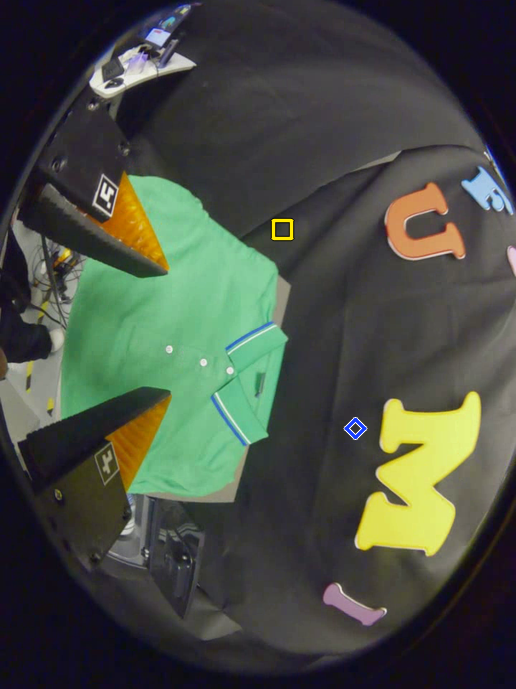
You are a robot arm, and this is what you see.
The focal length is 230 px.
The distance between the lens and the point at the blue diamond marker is 51.5 centimetres.
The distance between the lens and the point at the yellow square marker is 110.7 centimetres.
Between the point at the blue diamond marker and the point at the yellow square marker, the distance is 102.3 centimetres.
